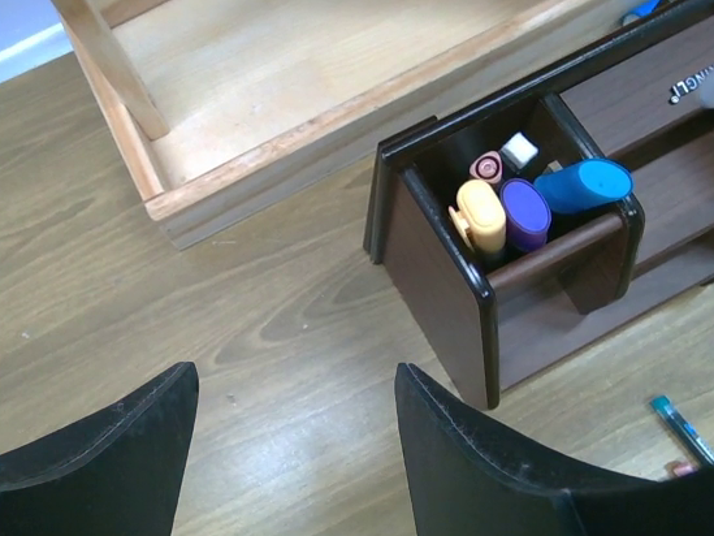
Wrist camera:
Operator question: is the eraser at column 519, row 151 on the right of the gripper? Format: JSON
Answer: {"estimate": true}
How far is the eraser at column 519, row 151 beyond where the jaws currently end, along the gripper axis? Use centimetres. A rough figure will do. Format: JSON
Answer: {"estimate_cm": 10}
